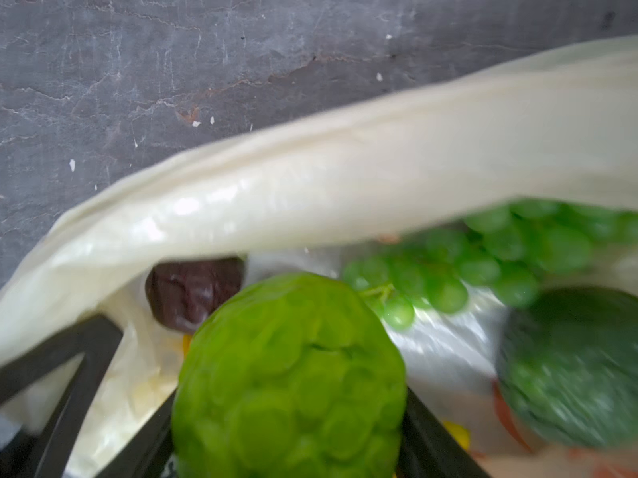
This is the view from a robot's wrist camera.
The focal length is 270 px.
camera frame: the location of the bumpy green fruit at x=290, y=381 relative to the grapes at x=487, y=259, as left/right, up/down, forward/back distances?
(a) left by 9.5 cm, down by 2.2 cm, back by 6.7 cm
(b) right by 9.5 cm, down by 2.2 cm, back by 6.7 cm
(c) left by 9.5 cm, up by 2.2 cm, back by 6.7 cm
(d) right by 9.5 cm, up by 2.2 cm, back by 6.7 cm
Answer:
a
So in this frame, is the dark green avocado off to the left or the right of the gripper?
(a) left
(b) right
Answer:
b
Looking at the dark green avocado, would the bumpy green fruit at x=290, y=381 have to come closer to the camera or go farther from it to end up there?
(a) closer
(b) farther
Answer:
b
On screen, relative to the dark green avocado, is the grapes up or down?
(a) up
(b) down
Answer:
a
